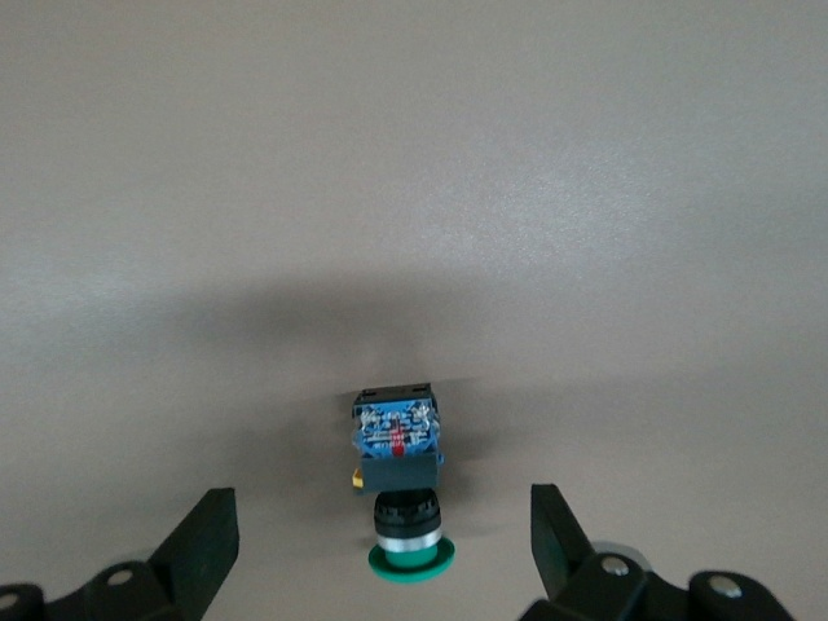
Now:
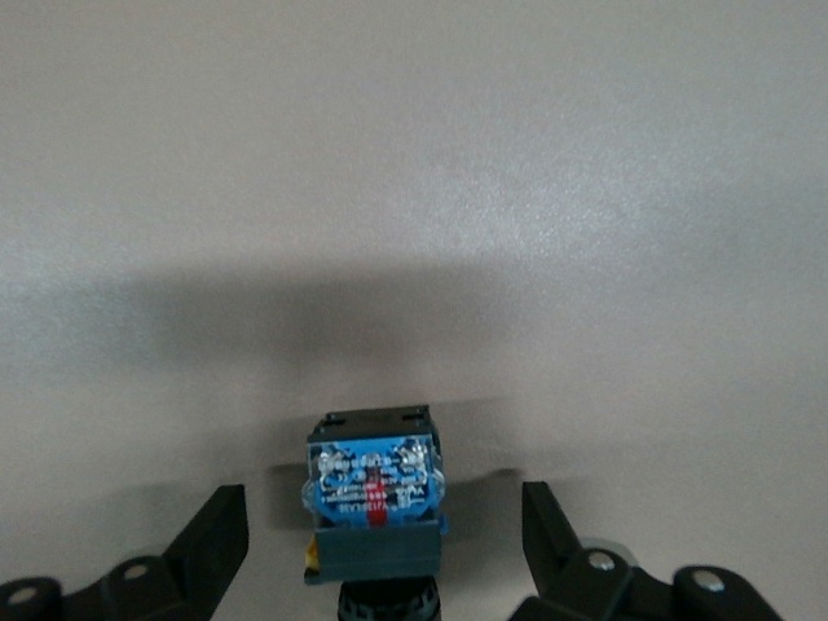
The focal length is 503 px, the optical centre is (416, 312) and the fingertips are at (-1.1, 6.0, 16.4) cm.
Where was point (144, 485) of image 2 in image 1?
[221, 430]
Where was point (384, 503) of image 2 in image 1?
[403, 442]
